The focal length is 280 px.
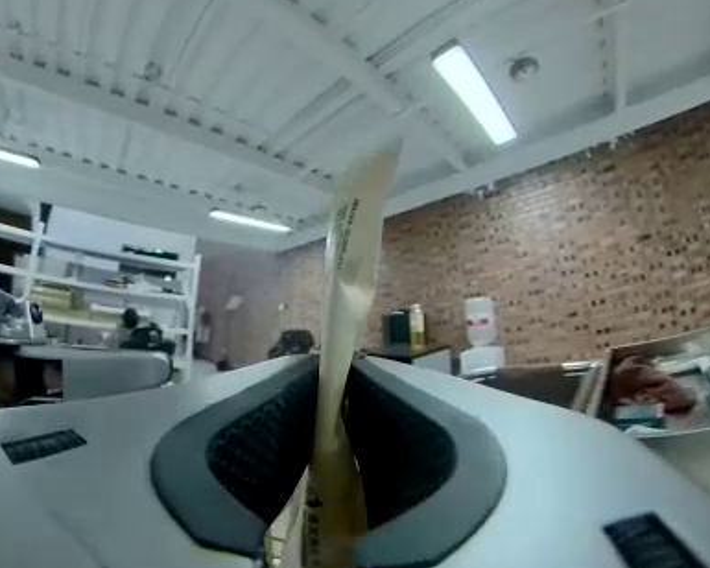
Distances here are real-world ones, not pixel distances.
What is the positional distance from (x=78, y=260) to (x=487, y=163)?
585.1 cm

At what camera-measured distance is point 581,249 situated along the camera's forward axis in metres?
2.47

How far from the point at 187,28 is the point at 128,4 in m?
0.52

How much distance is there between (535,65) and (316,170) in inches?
113.51

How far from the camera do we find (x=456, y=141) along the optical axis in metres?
2.99

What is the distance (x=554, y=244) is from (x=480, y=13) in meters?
2.33

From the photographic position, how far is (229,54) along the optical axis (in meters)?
1.64

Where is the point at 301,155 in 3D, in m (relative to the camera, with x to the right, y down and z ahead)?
(-0.675, -1.611, 3.216)

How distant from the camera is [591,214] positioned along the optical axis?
2.38 meters

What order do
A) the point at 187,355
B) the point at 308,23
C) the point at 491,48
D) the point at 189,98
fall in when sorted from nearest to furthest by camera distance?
the point at 308,23 < the point at 491,48 < the point at 189,98 < the point at 187,355

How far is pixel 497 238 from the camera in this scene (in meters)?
3.07

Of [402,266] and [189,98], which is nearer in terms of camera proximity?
[189,98]

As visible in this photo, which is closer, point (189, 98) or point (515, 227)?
point (189, 98)

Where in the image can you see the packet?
(343, 347)

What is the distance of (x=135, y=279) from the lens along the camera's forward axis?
3.55 meters

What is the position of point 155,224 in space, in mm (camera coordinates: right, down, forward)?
(-3496, -915, 4114)

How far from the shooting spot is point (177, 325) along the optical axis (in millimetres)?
4030

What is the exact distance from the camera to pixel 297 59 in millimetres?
1779
